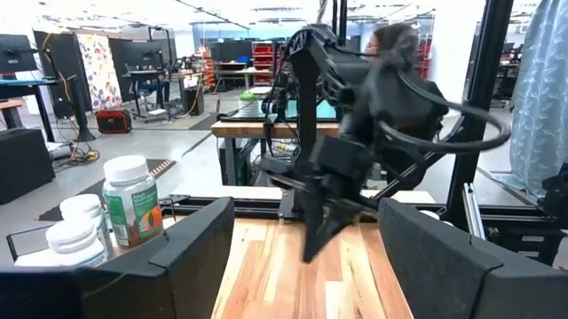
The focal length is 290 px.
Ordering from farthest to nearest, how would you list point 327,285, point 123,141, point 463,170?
1. point 123,141
2. point 463,170
3. point 327,285

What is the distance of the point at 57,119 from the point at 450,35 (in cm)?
573.4

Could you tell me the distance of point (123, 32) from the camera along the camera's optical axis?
522.2 cm

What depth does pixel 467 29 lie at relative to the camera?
4.184m

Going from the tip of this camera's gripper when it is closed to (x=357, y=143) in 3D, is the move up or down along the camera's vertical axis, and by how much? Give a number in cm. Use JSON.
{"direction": "up", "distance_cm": 4.0}

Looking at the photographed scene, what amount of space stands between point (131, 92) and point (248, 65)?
229.7cm

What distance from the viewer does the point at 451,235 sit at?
2.92 inches

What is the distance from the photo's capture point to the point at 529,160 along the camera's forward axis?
95.67 inches

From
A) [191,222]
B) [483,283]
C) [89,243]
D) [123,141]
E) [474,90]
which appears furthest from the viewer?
[123,141]

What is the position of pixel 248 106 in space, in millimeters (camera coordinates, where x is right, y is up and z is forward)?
(-256, 373, 1946)

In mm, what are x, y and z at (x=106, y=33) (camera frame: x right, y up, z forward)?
(-3237, 2320, 5117)

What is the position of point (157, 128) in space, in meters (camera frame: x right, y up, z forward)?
(-2.288, 0.604, 5.105)

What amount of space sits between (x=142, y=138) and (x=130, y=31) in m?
2.213

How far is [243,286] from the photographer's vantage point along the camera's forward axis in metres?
0.520

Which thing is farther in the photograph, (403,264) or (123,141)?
(123,141)

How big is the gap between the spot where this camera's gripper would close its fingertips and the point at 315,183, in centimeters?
24.5

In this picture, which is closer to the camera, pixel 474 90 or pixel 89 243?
pixel 89 243

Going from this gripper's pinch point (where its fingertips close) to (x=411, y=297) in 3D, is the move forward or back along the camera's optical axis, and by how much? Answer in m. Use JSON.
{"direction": "back", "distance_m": 0.025}

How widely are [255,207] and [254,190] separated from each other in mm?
103

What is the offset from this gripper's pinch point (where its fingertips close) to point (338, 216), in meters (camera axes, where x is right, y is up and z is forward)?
(0.054, -0.048, 0.242)

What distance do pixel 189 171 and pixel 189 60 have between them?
2995 millimetres

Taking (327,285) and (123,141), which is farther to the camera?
(123,141)

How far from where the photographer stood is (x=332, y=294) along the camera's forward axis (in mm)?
499

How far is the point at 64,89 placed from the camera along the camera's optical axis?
3.627m

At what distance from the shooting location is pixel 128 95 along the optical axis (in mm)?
5468

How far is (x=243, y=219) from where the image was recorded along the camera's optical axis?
73.5 centimetres

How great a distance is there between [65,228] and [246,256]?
14.25 inches
